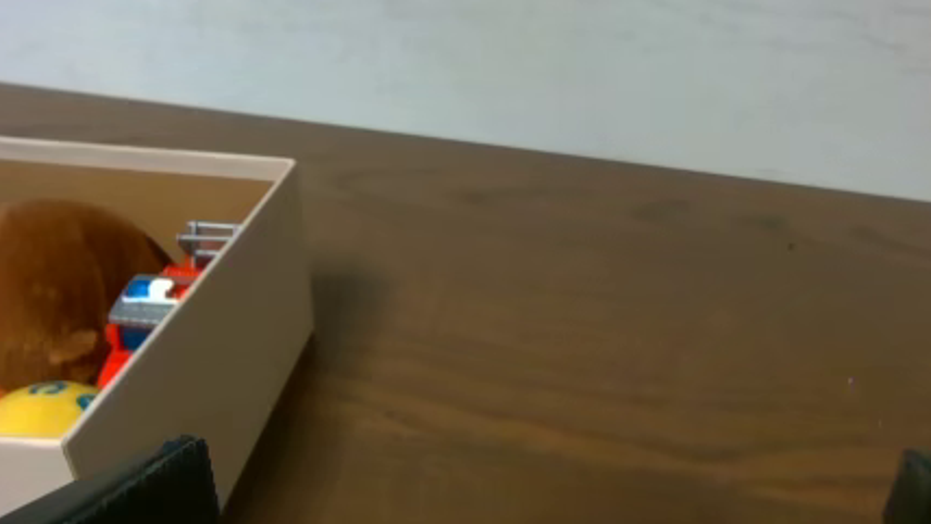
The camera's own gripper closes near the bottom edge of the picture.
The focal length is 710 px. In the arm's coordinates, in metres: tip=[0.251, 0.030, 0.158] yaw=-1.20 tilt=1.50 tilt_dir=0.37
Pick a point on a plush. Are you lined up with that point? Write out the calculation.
Plush: at (35, 292)
Going straight down, the gripper lands: below the picture
Error right in the picture ~ -0.201 m
Error up in the picture ~ 0.167 m
Picture right, in the arm's axes = (cos(yaw), sin(yaw)) = (cos(-1.20), sin(-1.20)) = (0.362, -0.932)
Picture up, in the arm's axes = (-sin(yaw), cos(yaw)) = (0.932, 0.362)
Move = error right * picture right + error up * picture up = -0.201 * (0.362, -0.932) + 0.167 * (0.932, 0.362) = (0.083, 0.248) m
Goal = tip + move = (0.251, 0.030) + (0.083, 0.248) = (0.334, 0.278) m
Distance to move = sqrt(0.083**2 + 0.248**2) = 0.262 m
Lined up (within 0.02 m)? 0.262 >= 0.02, so no
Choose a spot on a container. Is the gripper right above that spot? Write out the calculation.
Container: at (179, 401)
Going straight down, the gripper lands: below the picture
Error right in the picture ~ -0.120 m
Error up in the picture ~ 0.113 m
Picture right, in the arm's axes = (cos(yaw), sin(yaw)) = (cos(-1.20), sin(-1.20)) = (0.362, -0.932)
Picture up, in the arm's axes = (-sin(yaw), cos(yaw)) = (0.932, 0.362)
Move = error right * picture right + error up * picture up = -0.120 * (0.362, -0.932) + 0.113 * (0.932, 0.362) = (0.062, 0.153) m
Goal = tip + move = (0.251, 0.030) + (0.062, 0.153) = (0.313, 0.183) m
Distance to move = sqrt(0.062**2 + 0.153**2) = 0.165 m
Lined up (within 0.02 m)? 0.165 >= 0.02, so no
